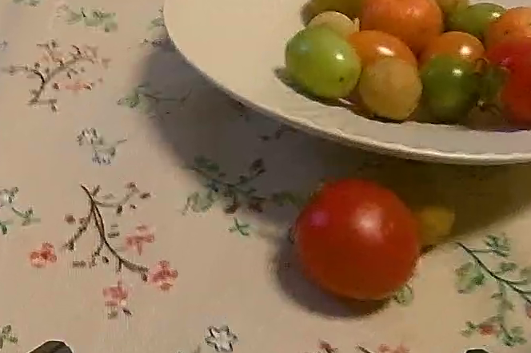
With the gripper camera view in mind, would the red tomato at [353, 235] be narrower than 0.082 meters? Answer yes or no.
=> Yes
Which is true of the red tomato at [353, 235] compared with the white bowl at [233, 12]: it is farther from the camera, or it is closer to the camera?
=> Closer
Across the image, toward the red tomato at [353, 235], which way does the white bowl at [233, 12] need to go? Left or right?
=> Right
To reach the red tomato at [353, 235] in this image, which way should the white bowl at [233, 12] go vertically?
=> Down
